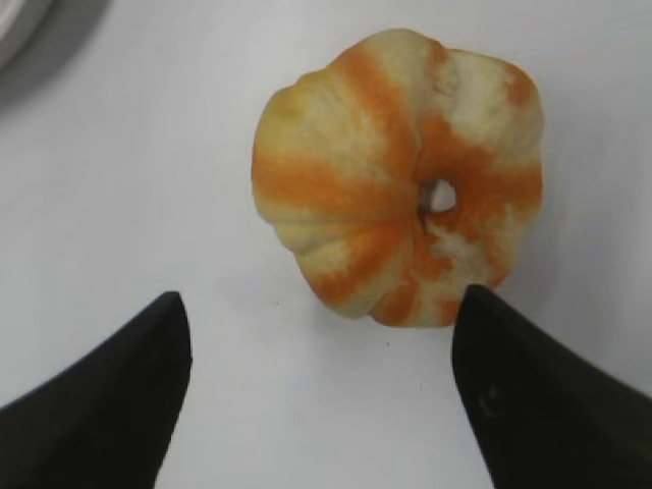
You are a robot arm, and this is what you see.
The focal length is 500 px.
Please tell me the depth of the surface at (481, 157) as seen from the camera.

13.6cm

Please tell me the depth of the surface at (125, 374) as seen from the camera.

8.6cm

Please tell me the depth of the surface at (315, 275) as seen from the camera.

13.2cm

